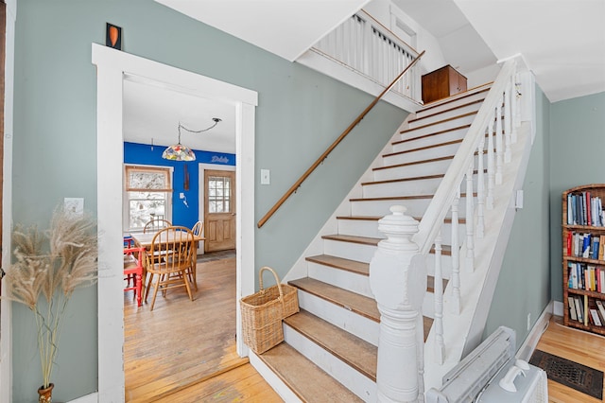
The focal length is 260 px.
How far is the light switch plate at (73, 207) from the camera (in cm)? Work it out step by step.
Opposite edges: (63, 206), (84, 206)
Actual size ≈ 10.7 cm
Size in pixels = 84 - 63 = 21 px
Depth = focal length * actual size / size in pixels = 260 * 10.7 / 21 = 132.5 cm
